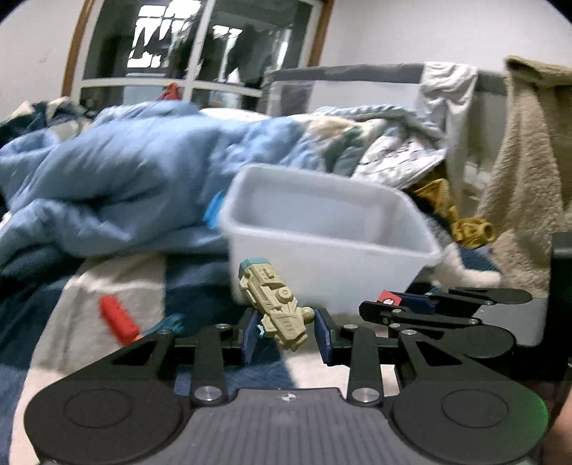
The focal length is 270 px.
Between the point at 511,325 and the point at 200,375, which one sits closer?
the point at 200,375

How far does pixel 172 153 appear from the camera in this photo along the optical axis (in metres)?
0.320

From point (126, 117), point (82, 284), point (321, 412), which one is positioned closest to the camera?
point (321, 412)

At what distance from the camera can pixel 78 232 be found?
0.972 feet

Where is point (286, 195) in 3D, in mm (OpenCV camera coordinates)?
(0, -97, 427)

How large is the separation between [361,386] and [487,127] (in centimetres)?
71.8

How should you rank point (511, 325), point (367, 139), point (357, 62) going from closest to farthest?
point (511, 325) < point (367, 139) < point (357, 62)

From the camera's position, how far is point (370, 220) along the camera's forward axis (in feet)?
1.467

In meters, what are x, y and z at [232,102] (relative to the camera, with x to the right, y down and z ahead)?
(-0.550, -1.556, 2.370)

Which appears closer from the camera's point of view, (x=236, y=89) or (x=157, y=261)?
(x=157, y=261)

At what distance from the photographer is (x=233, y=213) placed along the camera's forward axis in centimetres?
30.5

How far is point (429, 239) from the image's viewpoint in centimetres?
31.6

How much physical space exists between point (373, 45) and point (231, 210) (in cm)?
213.9

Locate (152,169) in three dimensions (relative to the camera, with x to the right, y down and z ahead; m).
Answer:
(-0.175, -0.112, 0.306)

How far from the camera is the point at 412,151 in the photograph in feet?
1.730

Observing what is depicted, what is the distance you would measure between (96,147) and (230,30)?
2778 millimetres

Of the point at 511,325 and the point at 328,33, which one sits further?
the point at 328,33

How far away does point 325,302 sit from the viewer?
358mm

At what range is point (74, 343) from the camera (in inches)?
8.60

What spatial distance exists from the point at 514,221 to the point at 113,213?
28.79 inches

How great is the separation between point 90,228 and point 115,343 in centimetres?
17.2

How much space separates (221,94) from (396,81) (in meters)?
2.088

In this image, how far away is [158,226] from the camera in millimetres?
337
